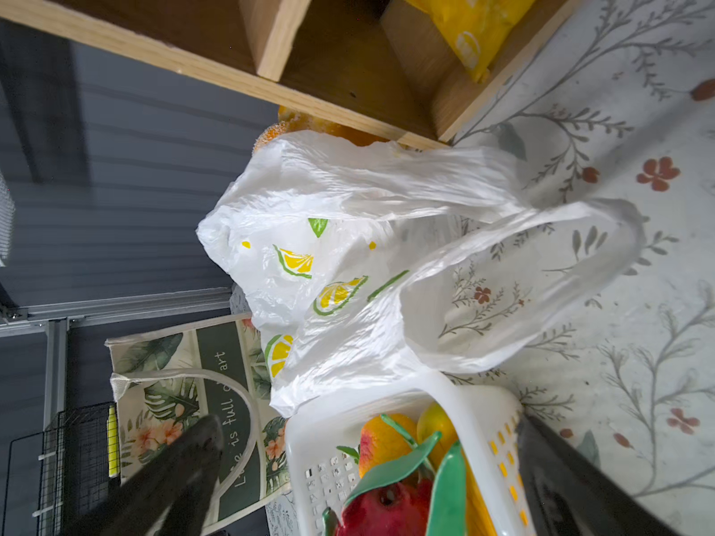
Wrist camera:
Point (609, 454) appears at a camera distance of 18 centimetres.
From point (665, 23) to point (297, 459) it is 42 centimetres.
From where the picture was taken, point (665, 23) is about 15 centimetres away.
Comparing point (297, 459) and point (178, 512), the more distant object is point (297, 459).
The distance between the lens and point (580, 415) is 19 centimetres.
When point (346, 244) and point (233, 138) are compared by camera distance, the farther is point (233, 138).
